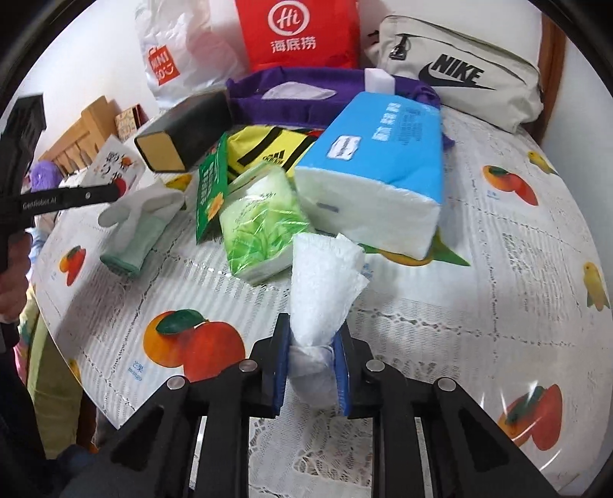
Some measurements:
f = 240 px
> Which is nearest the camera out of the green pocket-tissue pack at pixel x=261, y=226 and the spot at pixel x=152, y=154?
The green pocket-tissue pack at pixel x=261, y=226, it seems.
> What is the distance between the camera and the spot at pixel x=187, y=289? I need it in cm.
Looks like 15.3 cm.
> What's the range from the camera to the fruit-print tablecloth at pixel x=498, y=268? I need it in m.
I'd estimate 0.137 m.
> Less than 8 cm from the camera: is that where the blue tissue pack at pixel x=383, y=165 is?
No
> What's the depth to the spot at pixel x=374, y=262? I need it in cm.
Roughly 15.1 cm from the viewpoint.
